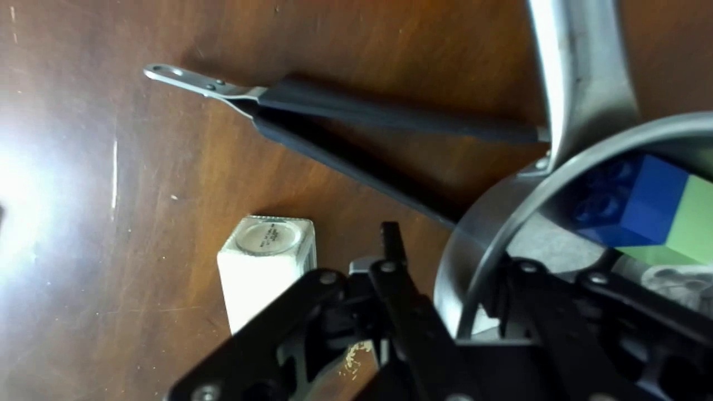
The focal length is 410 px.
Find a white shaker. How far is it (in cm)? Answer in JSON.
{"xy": [267, 273], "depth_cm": 20.0}
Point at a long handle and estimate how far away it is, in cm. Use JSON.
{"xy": [590, 72], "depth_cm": 12.8}
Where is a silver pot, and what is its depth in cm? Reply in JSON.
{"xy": [474, 239], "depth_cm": 15.4}
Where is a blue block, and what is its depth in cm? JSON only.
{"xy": [652, 200], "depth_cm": 16.6}
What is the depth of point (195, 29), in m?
0.186
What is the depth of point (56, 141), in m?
0.222
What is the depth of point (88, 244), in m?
0.256
